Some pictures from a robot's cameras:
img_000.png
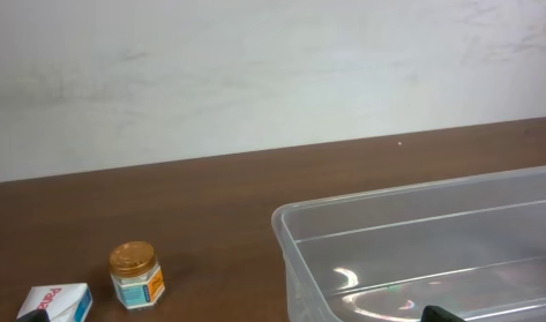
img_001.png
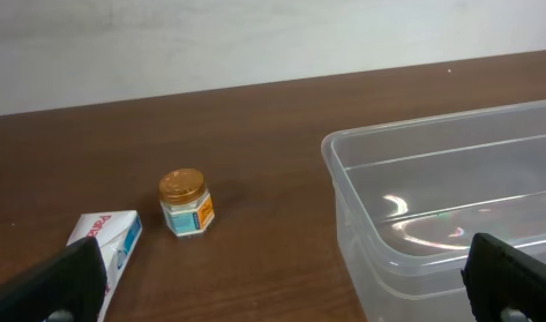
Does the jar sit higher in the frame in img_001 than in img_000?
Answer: yes
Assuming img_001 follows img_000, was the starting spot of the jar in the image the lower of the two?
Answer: yes
